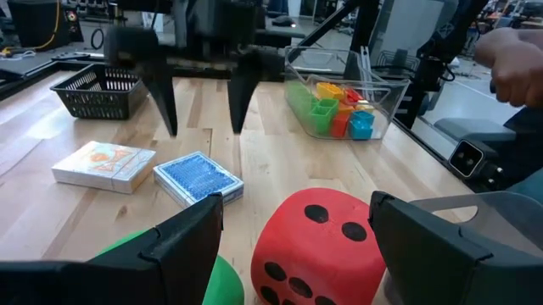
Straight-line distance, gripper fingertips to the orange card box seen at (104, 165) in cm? 29.3 cm
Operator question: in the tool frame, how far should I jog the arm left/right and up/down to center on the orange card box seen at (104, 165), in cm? 20.7 cm left; 6.4 cm down
